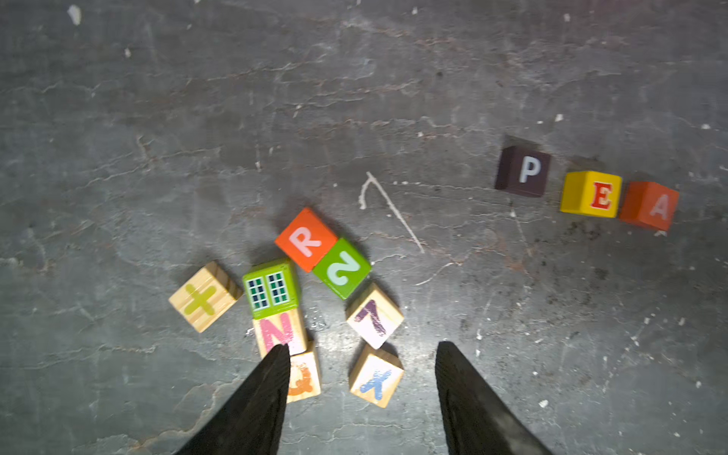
If I put my fingers on the left side of the orange block at pixel (x=650, y=201), from the camera's view, are they between the orange block at pixel (x=650, y=201) and the green cube at pixel (x=342, y=269)? Answer: yes
After spinning the image a half circle, would the orange block at pixel (x=650, y=201) lie left or right of centre? Answer: left
